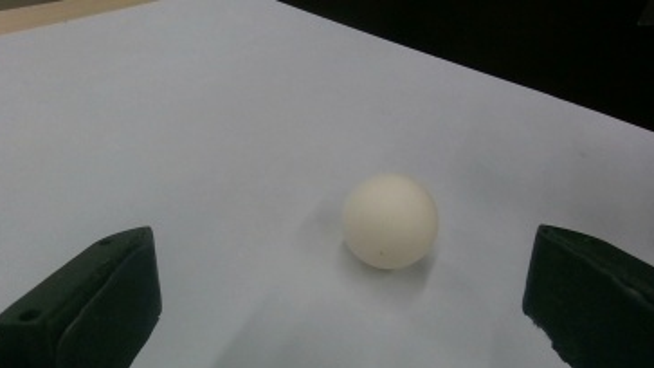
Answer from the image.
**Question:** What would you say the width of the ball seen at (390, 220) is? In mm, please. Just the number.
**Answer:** 38

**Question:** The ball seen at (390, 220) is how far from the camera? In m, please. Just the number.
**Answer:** 0.153

